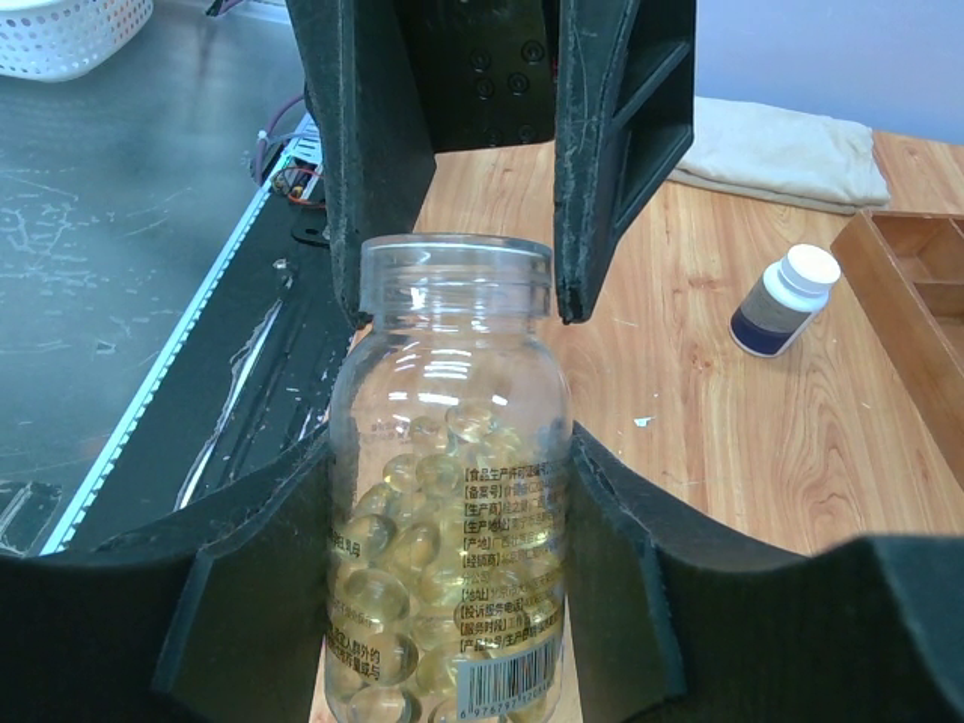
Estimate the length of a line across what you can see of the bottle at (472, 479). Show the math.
True size ≈ 4.4 cm
Edge pixels: (333, 477), (565, 482)
Size in pixels = √((565 - 333)² + (482 - 477)²) = 232 px
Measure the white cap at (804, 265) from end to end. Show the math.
True size ≈ 3.7 cm
Edge pixels: (786, 255), (833, 283)
Size in pixels = √((833 - 786)² + (283 - 255)²) = 55 px
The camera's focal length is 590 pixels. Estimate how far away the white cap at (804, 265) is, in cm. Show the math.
Distance = focal length · true size / size in pixels = 590 · 3.7 / 55 = 39.7 cm
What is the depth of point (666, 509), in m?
0.088
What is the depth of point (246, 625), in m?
0.080
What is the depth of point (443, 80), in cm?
16.3
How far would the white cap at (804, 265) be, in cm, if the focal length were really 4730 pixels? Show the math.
Distance = focal length · true size / size in pixels = 4730 · 3.7 / 55 = 318.2 cm
